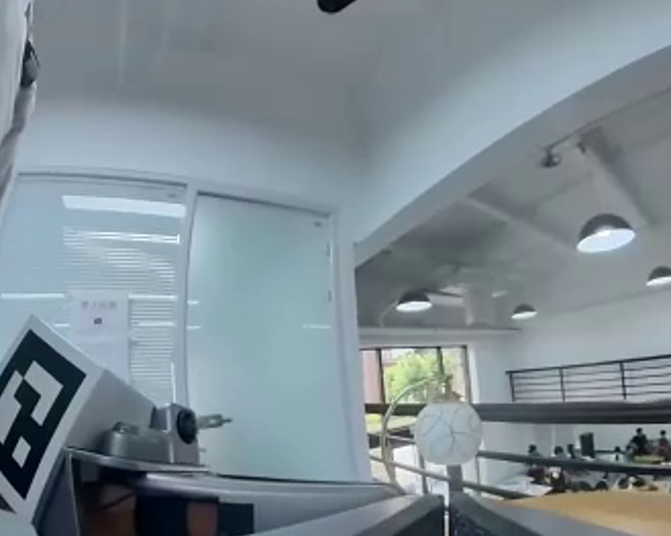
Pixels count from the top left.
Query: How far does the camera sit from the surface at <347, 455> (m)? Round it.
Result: Maybe 1.7 m.
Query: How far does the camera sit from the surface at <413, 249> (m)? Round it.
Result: Maybe 4.9 m.
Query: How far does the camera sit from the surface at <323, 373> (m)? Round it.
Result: Maybe 1.9 m.
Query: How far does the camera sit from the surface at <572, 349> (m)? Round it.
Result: Maybe 4.6 m.
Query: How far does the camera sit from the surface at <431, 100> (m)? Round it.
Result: Maybe 1.8 m.
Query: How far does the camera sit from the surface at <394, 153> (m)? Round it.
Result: Maybe 2.1 m.
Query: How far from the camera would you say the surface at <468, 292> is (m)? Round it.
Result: About 5.0 m from the camera.
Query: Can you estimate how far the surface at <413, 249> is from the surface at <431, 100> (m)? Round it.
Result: Around 3.2 m, point to point.
